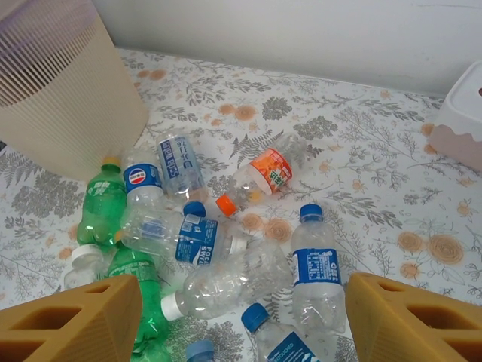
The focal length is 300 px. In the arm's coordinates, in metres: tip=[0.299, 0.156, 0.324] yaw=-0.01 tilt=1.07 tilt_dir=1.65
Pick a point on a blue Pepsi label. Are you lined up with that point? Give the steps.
Blue Pepsi label: at (317, 264)
Where the gripper would land if lowered vertically: (287, 354)
Offset right in the image ≈ 0.042 m
Offset up in the image ≈ 0.088 m
Image right, in the arm's axes = (cos(yaw), sin(yaw)) = (cos(-0.01), sin(-0.01)) = (1.000, -0.010)
Image up, in the arm's axes = (-sin(yaw), cos(yaw)) = (0.010, 1.000)
Move = offset right × image right + offset up × image up = 0.042 × (1.000, -0.010) + 0.088 × (0.010, 1.000) = (0.043, 0.088) m
New position = tip + move = (0.299, 0.156) + (0.043, 0.088) = (0.342, 0.244) m
Distance to move = √(0.043² + 0.088²) = 0.098 m
Lined up (within 0.02 m)? 0.098 ≥ 0.02, so no
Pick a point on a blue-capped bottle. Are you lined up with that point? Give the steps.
Blue-capped bottle: at (318, 294)
Where the gripper would land if lowered vertically: (287, 354)
Offset right in the image ≈ 0.039 m
Offset up in the image ≈ 0.055 m
Image right, in the arm's axes = (cos(yaw), sin(yaw)) = (cos(-0.01), sin(-0.01)) = (1.000, -0.010)
Image up, in the arm's axes = (-sin(yaw), cos(yaw)) = (0.010, 1.000)
Move = offset right × image right + offset up × image up = 0.039 × (1.000, -0.010) + 0.055 × (0.010, 1.000) = (0.040, 0.055) m
New position = tip + move = (0.299, 0.156) + (0.040, 0.055) = (0.339, 0.211) m
Distance to move = √(0.040² + 0.055²) = 0.068 m
Lined up (within 0.02 m)? 0.068 ≥ 0.02, so no
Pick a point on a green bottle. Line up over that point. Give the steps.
Green bottle: at (104, 201)
Where the gripper would land if lowered vertically: (287, 354)
Offset right in the image ≈ -0.258 m
Offset up in the image ≈ 0.206 m
Image right, in the arm's axes = (cos(yaw), sin(yaw)) = (cos(-0.01), sin(-0.01)) = (1.000, -0.010)
Image up, in the arm's axes = (-sin(yaw), cos(yaw)) = (0.010, 1.000)
Move = offset right × image right + offset up × image up = -0.258 × (1.000, -0.010) + 0.206 × (0.010, 1.000) = (-0.256, 0.209) m
New position = tip + move = (0.299, 0.156) + (-0.256, 0.209) = (0.043, 0.365) m
Distance to move = √((-0.256)² + 0.209²) = 0.330 m
Lined up already (within 0.02 m)? 0.330 ≥ 0.02, so no
